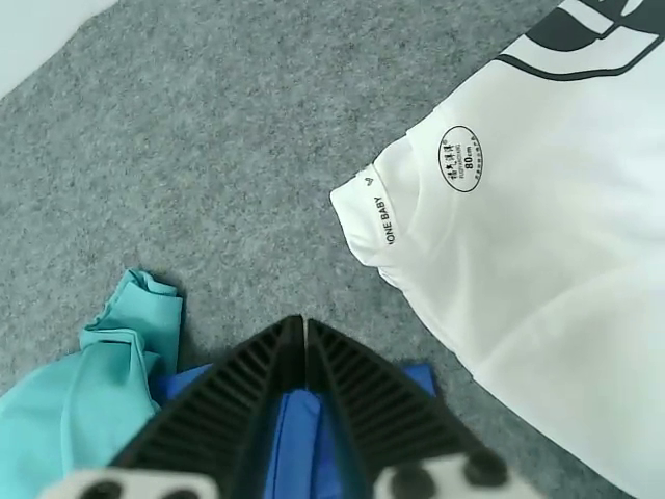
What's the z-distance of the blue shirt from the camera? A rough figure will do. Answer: Approximately 9 inches.
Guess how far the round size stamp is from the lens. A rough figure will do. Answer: Approximately 9 inches.
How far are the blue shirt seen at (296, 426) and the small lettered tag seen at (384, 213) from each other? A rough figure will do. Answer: Approximately 4 inches.
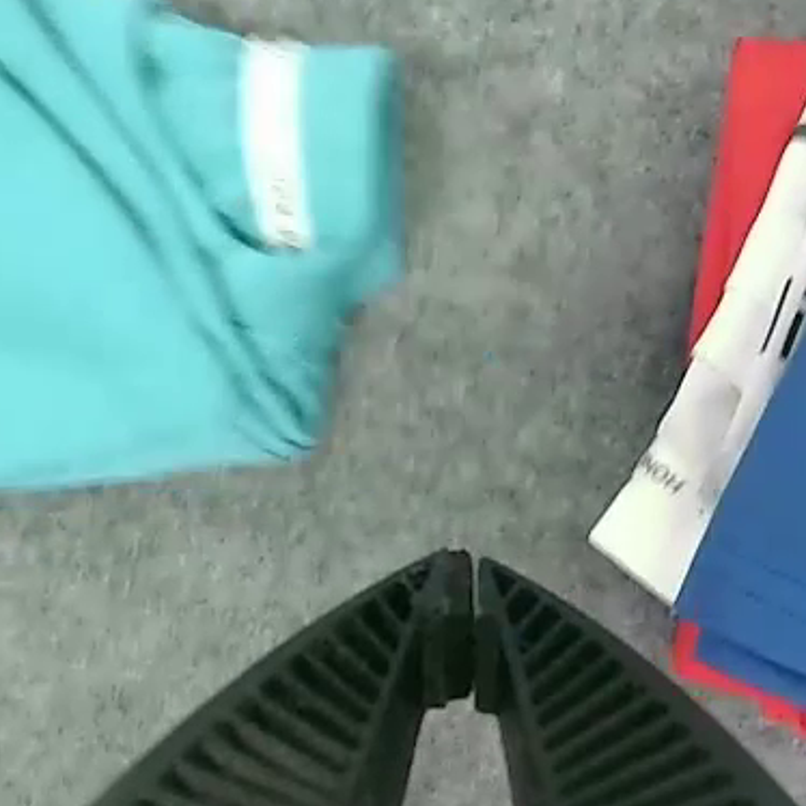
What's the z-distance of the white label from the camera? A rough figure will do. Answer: Approximately 8 inches.
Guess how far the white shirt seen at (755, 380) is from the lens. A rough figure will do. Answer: Approximately 9 inches.
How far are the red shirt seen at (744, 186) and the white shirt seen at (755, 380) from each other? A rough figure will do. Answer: Approximately 2 inches.
